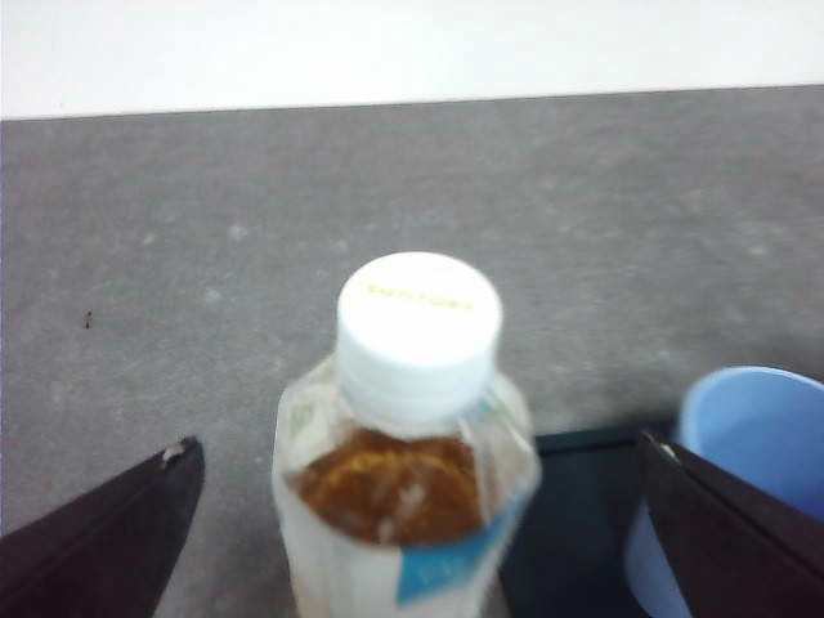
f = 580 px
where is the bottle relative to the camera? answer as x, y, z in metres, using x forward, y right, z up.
(0.116, -0.003, -0.032)
